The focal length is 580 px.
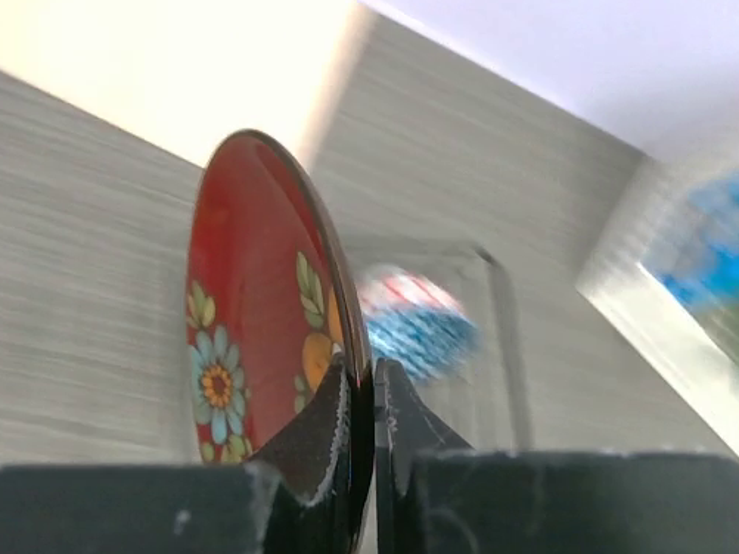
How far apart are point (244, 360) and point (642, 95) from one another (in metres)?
0.587

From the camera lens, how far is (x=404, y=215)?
564 millimetres

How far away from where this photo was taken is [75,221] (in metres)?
0.449

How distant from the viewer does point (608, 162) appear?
0.692 meters

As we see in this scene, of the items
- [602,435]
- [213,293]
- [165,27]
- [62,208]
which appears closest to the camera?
[213,293]

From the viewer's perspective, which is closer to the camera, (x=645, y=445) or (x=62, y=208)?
(x=62, y=208)

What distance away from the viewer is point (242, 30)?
1.756 feet

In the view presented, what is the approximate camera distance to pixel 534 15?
569 mm

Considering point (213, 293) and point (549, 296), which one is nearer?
point (213, 293)

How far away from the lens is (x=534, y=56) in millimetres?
615

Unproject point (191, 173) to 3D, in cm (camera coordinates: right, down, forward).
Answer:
(-15.0, -8.7, 49.3)

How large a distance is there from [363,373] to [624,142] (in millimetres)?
681

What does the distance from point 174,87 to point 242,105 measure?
0.190ft

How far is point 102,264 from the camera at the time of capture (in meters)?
0.448

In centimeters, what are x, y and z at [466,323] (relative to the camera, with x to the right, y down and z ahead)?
(7.4, 3.6, 44.0)

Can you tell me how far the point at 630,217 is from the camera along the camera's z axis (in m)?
0.685

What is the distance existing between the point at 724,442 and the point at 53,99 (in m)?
0.764

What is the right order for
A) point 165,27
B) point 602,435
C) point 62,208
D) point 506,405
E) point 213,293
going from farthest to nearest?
point 602,435 > point 506,405 > point 165,27 > point 62,208 > point 213,293

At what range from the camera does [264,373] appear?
19.9 centimetres

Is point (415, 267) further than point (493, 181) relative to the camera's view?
No

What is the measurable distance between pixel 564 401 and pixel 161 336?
0.391 metres

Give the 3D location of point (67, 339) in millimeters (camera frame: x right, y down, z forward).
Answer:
(-221, 46, 425)
